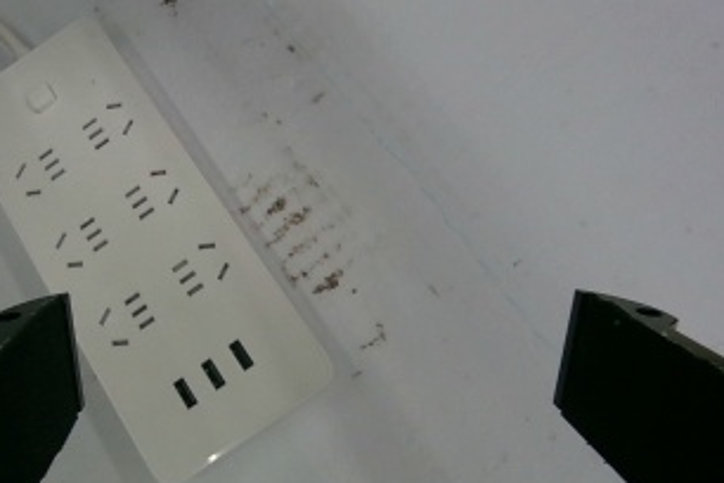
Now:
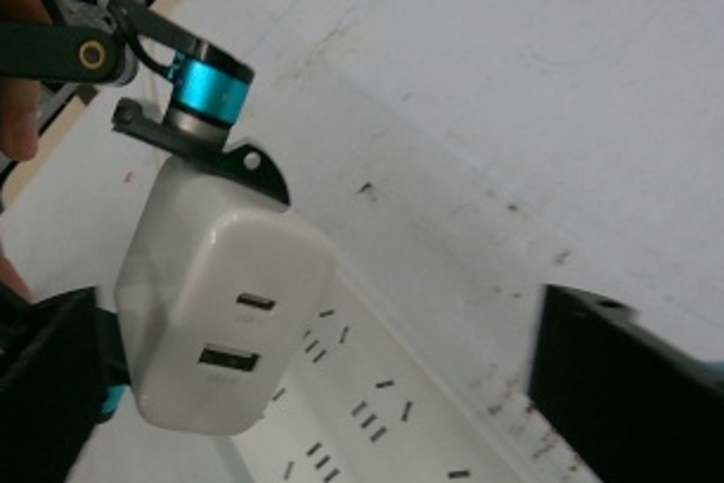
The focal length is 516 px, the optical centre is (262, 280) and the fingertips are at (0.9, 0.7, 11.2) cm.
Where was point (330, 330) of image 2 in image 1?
[115, 121]
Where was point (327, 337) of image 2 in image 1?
[113, 127]
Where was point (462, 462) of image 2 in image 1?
[211, 238]
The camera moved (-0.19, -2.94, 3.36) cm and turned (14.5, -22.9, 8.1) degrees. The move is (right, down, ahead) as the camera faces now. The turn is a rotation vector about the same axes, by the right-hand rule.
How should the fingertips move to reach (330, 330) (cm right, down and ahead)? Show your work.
Same point in image 1: (115, 121)
Lens distortion: small
Corrected for the turn = (115, 121) rotated by (-14.5, 22.9, -8.1) degrees = (317, 267)
Parallax in y = 267 - 330 = -63 px
Pixels from centre = 267 - 280 = -13 px
Depth = (focal length * move down - pixels from centre * move ahead) / parallax = (516 * (-2.94) - (-13) * 3.36) / (-63) = (-1517.04 - (-43.68)) / (-63) = -1473.36 / (-63) = 23.4 cm
Right of the camera = (x - centre x) * depth / focal length = (330 - 262) * 23.4 / 516 = 3.1 cm
Down from the camera = (y - centre y) * depth / focal length = (330 - 280) * 23.4 / 516 = 2.3 cm
From the fingertips = (right, down, depth) - fingertips = (3.1, 2.3, 23.4) - (0.9, 0.7, 11.2) = (2.2, 1.6, 12.2) cm
Would closing now pinch that exact spot? no
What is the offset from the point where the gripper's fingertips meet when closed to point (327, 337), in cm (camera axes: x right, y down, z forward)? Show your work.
Same point in image 1: (113, 127)
Lens distortion: small
Corrected for the turn = (113, 127) rotated by (-14.5, 22.9, -8.1) degrees = (316, 273)
Parallax in y = 273 - 337 = -64 px
Pixels from centre = 273 - 280 = -7 px
Depth = (focal length * move down - pixels from centre * move ahead) / parallax = (516 * (-2.94) - (-7) * 3.36) / (-64) = (-1517.04 - (-23.52)) / (-64) = -1493.52 / (-64) = 23.3 cm
Right of the camera = (x - centre x) * depth / focal length = (327 - 262) * 23.3 / 516 = 2.9 cm
Down from the camera = (y - centre y) * depth / focal length = (337 - 280) * 23.3 / 516 = 2.6 cm
From the fingertips = (right, down, depth) - fingertips = (2.9, 2.6, 23.3) - (0.9, 0.7, 11.2) = (2.0, 1.9, 12.1) cm
Would closing now pinch that exact spot? no
